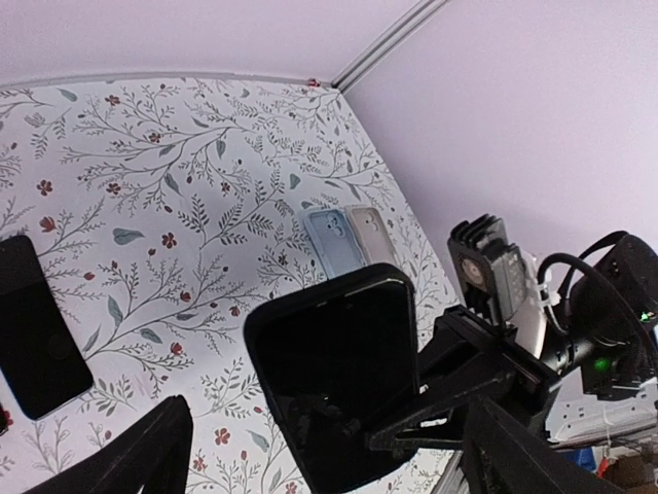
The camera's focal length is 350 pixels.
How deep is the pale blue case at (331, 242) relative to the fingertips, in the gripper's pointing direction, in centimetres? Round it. 38 centimetres
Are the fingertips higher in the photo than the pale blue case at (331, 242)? no
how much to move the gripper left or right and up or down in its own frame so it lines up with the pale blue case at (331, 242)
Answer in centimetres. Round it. right: 1 centimetre, down: 12 centimetres
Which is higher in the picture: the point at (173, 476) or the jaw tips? the jaw tips
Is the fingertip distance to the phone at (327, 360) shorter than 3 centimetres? no
